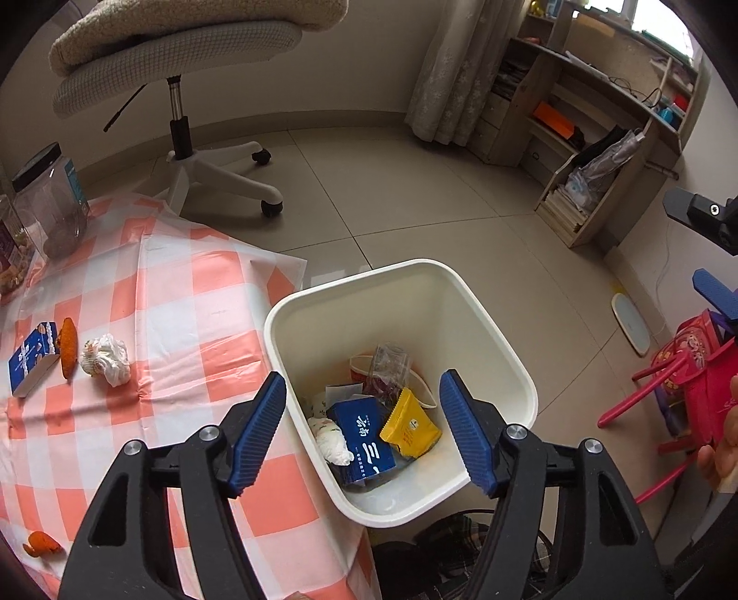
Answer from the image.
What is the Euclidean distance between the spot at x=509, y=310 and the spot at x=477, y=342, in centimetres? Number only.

44.6

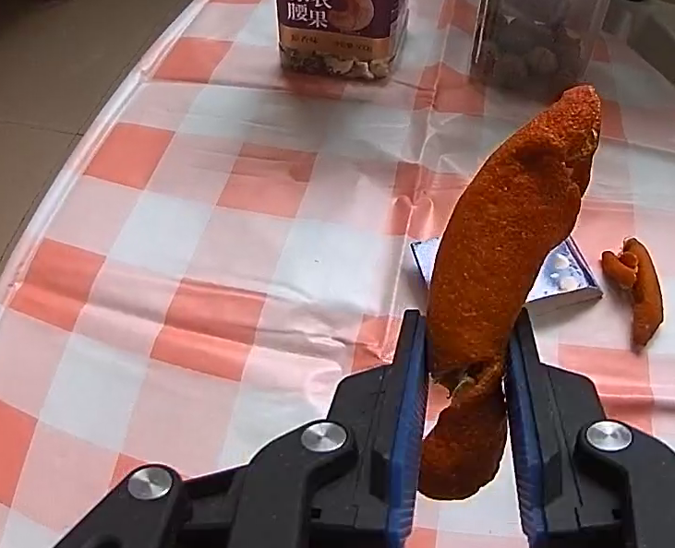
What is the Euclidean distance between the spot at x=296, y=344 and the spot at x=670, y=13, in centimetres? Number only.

85.6

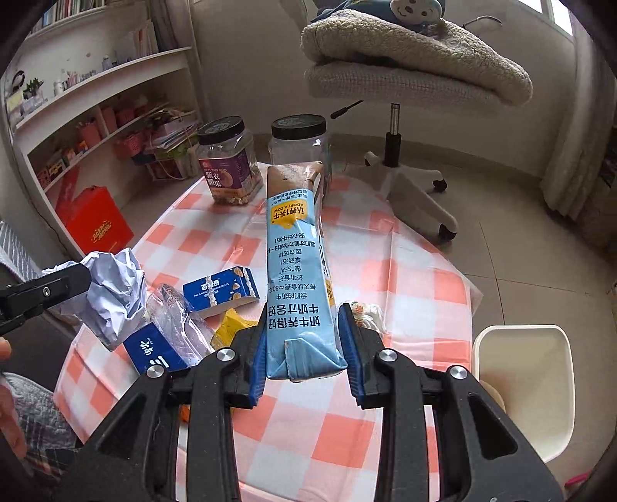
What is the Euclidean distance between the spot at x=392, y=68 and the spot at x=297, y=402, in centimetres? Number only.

56.0

